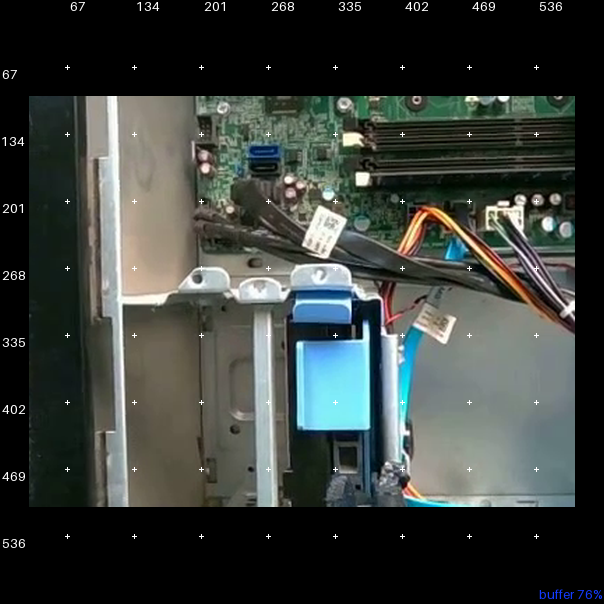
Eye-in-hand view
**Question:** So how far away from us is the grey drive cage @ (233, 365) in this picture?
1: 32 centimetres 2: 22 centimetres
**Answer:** 1

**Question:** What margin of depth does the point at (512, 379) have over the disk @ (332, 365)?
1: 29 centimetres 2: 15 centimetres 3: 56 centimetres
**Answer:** 2

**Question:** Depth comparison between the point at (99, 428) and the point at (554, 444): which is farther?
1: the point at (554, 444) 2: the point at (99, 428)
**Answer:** 1

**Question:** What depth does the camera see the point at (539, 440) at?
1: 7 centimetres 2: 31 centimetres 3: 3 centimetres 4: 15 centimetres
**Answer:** 2

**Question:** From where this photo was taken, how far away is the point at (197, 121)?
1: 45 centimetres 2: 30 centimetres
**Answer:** 2

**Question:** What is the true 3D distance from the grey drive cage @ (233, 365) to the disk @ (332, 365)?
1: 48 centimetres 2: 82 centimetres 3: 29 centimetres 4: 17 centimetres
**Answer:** 4

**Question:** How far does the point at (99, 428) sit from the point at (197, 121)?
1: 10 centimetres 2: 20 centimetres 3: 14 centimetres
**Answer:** 2

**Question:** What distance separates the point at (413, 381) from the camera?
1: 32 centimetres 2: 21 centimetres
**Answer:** 1

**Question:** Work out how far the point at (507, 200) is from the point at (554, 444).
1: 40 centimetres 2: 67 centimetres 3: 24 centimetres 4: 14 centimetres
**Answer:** 4

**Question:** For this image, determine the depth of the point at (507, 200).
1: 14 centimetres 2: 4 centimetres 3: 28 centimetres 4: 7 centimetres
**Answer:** 3

